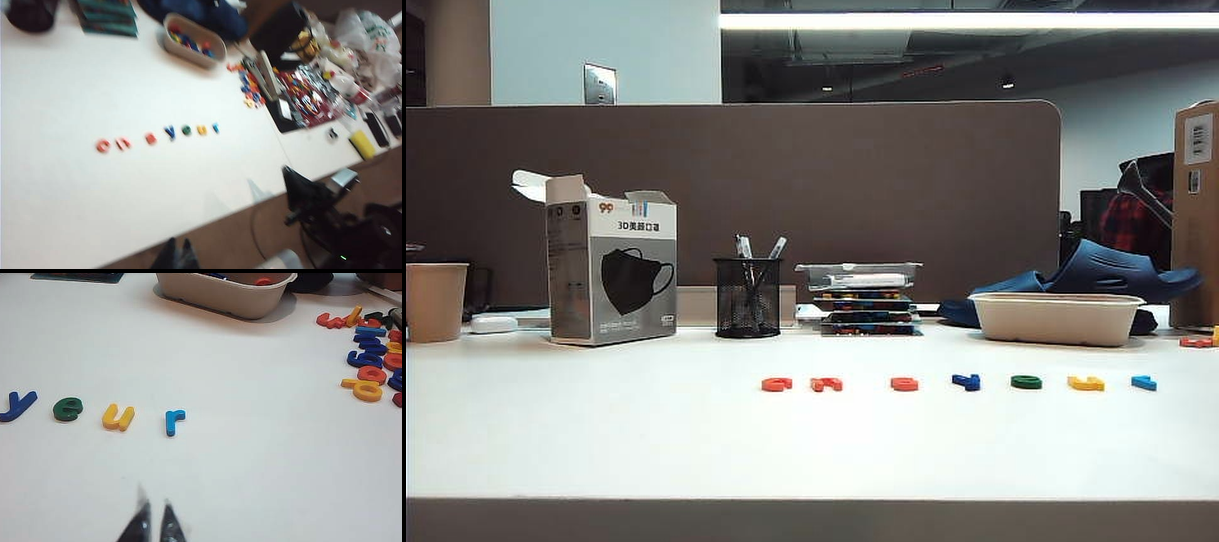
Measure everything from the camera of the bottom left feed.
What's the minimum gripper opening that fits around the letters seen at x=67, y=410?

2.4 centimeters

